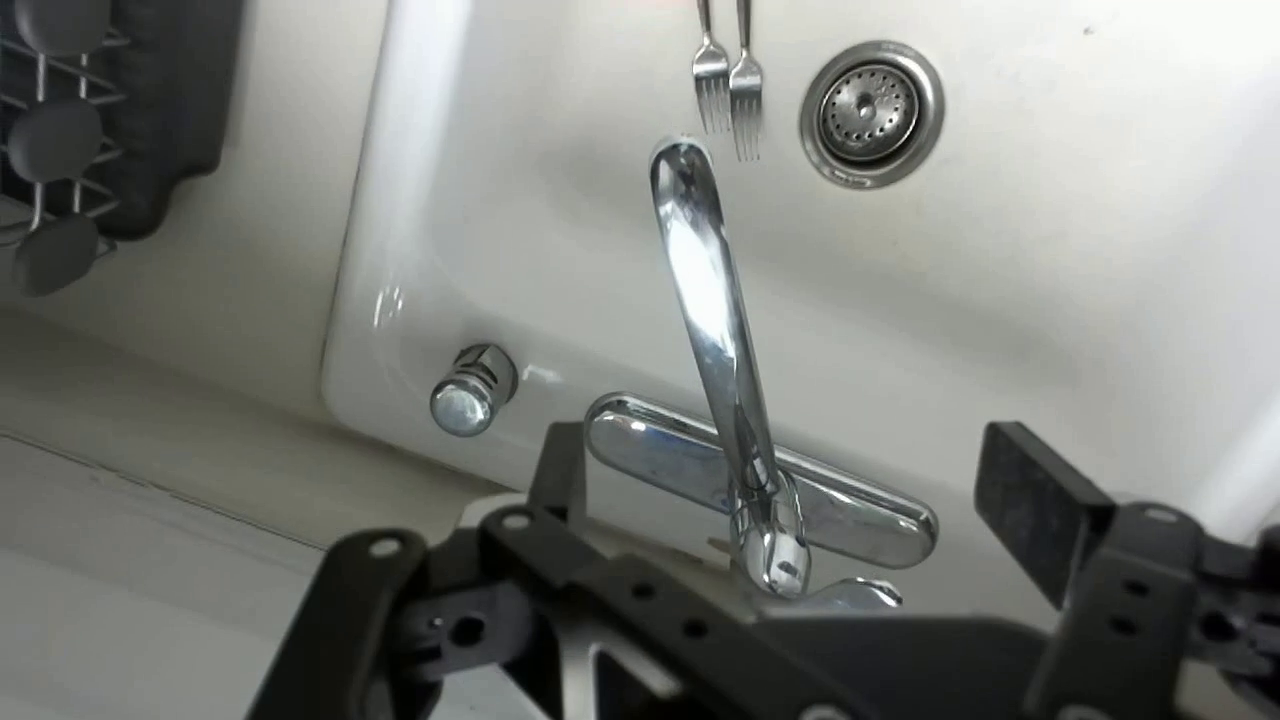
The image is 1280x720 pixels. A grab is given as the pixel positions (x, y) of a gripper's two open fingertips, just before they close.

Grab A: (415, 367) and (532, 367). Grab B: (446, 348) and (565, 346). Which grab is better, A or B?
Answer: A

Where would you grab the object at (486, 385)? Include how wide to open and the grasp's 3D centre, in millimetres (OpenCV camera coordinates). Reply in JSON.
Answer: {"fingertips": [[438, 359], [515, 415]], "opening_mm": 61, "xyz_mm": [-108, 16, 479]}

